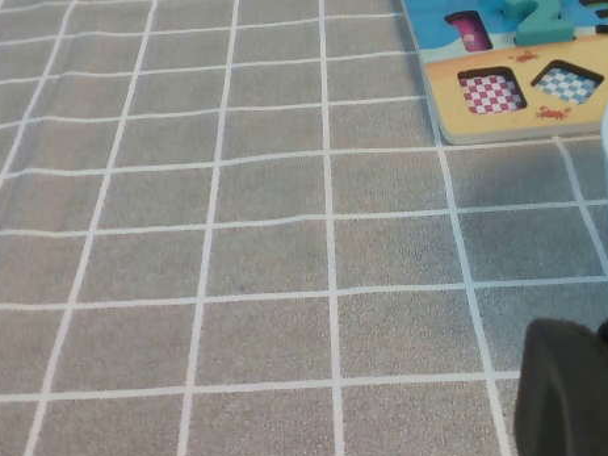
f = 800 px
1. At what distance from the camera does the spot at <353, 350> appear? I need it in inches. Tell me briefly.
From the lens, the spot at <353, 350> is about 11.2 inches away.
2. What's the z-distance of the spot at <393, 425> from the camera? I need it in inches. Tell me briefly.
The depth of the spot at <393, 425> is 10.2 inches.
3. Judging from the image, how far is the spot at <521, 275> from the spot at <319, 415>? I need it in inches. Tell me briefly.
Between the spot at <521, 275> and the spot at <319, 415>, the distance is 3.7 inches.
